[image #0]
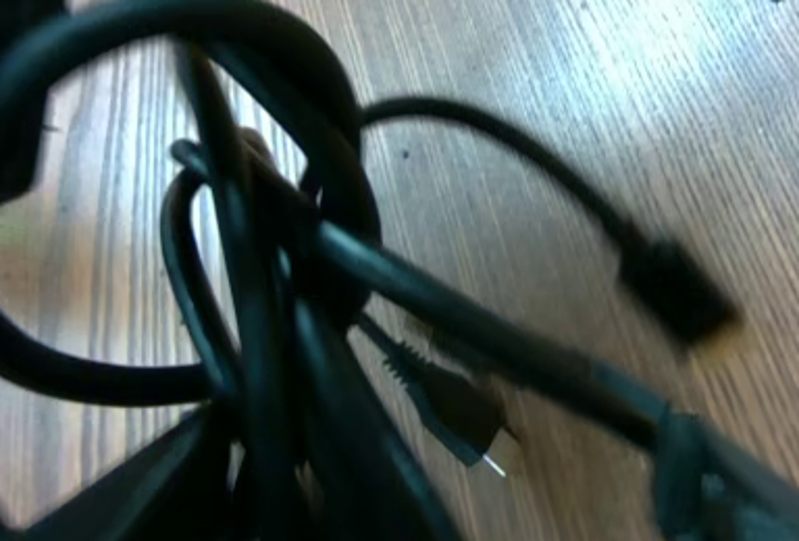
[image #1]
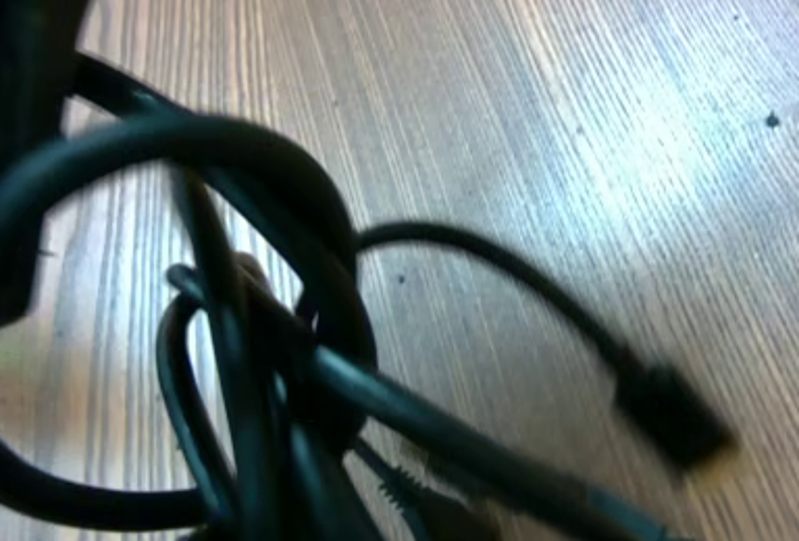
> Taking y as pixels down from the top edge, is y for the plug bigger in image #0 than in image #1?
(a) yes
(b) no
(b)
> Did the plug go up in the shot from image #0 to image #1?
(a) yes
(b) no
(b)
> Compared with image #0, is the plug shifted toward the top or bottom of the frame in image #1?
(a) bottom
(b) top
(a)
